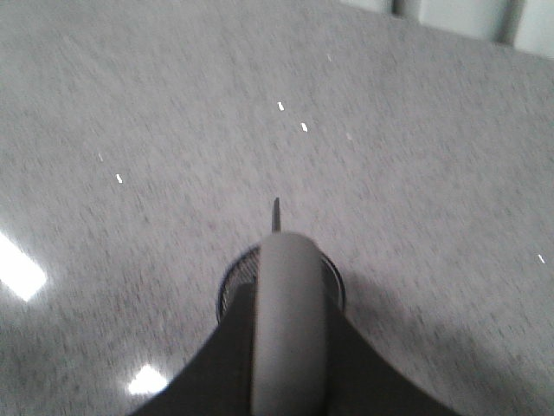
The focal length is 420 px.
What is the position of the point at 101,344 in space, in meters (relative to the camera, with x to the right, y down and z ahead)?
(-0.164, 0.133, 0.392)

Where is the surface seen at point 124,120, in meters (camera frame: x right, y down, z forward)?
(-0.197, -0.099, 0.537)

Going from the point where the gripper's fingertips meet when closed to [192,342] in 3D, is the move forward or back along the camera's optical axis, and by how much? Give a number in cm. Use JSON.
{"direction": "forward", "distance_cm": 26.3}

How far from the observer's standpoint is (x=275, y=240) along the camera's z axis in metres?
0.086

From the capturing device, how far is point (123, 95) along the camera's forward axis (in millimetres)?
560

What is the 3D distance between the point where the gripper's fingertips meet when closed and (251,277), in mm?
190

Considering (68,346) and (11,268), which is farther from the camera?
(11,268)

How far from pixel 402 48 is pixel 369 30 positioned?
55 mm

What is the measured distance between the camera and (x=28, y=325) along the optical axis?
0.412 metres

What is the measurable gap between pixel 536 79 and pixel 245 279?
393mm

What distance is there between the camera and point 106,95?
56.5cm

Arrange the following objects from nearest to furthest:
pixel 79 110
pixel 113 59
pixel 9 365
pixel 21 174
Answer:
1. pixel 9 365
2. pixel 21 174
3. pixel 79 110
4. pixel 113 59

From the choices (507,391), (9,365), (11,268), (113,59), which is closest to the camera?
(507,391)

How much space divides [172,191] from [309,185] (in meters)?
0.152

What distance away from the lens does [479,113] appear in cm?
45.5

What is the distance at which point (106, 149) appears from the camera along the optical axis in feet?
1.691

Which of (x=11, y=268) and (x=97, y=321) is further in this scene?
(x=11, y=268)

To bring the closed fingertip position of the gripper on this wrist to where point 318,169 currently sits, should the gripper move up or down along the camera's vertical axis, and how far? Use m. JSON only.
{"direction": "up", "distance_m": 0.063}

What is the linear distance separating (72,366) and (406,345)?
295mm

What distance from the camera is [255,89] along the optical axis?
1.732ft

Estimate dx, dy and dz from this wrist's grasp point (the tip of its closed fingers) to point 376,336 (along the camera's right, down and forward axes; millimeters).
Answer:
(80, 84, 241)

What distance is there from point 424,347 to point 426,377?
2.2 cm

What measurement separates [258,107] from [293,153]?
8.4cm

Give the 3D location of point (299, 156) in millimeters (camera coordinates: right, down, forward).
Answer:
(22, -47, 466)

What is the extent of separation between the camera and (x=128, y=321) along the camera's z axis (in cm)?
40.0

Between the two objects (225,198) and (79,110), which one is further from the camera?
(79,110)

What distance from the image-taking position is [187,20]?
623 millimetres
